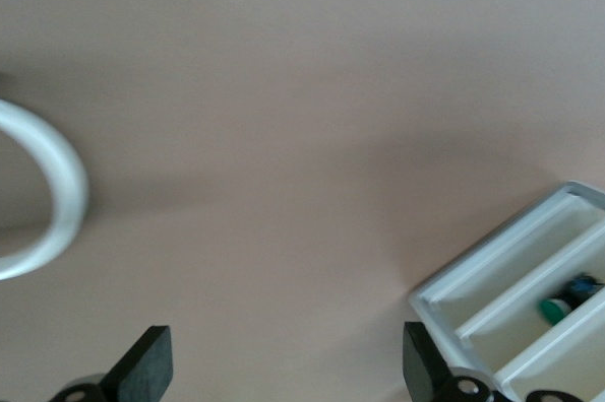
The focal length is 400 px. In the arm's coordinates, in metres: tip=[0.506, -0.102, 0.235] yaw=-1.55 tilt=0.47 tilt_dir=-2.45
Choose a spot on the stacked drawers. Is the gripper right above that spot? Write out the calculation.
Stacked drawers: pixel (516, 307)
Where the gripper would land: (224, 146)
Gap right in the picture ≈ 0.318 m
Gap up in the picture ≈ -0.223 m
Picture right, in the arm's axes = (cos(yaw), sin(yaw)) = (cos(-1.55), sin(-1.55)) = (0.021, -1.000)
Picture up, in the arm's axes = (-sin(yaw), cos(yaw)) = (1.000, 0.021)
Move = gap right * picture right + gap up * picture up = 0.318 * (0.021, -1.000) + (-0.223) * (1.000, 0.021) = (-0.216, -0.323) m
Target = tip + move = (0.506, -0.102) + (-0.216, -0.323) = (0.290, -0.425) m
Length of the move = sqrt((-0.216)^2 + (-0.323)^2) = 0.389 m
Lined up (within 0.02 m)? 0.389 >= 0.02, so no
